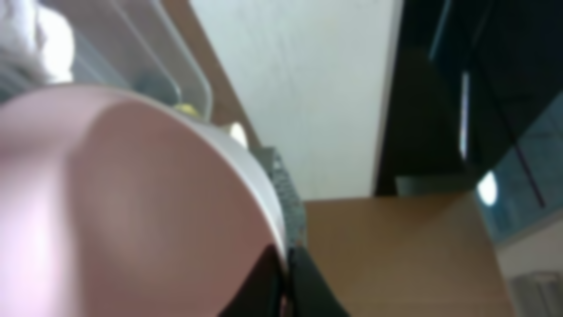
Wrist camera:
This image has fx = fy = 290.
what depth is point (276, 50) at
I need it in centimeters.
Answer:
58.8
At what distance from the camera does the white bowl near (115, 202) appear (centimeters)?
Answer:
13.5
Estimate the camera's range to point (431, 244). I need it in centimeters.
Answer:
109.5
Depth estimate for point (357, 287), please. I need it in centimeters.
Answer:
108.6
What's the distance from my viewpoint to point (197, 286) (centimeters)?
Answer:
14.1
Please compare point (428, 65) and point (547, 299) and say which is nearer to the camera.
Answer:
point (428, 65)
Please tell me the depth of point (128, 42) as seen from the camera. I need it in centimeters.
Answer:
25.9
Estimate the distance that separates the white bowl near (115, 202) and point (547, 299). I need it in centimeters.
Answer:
294.4
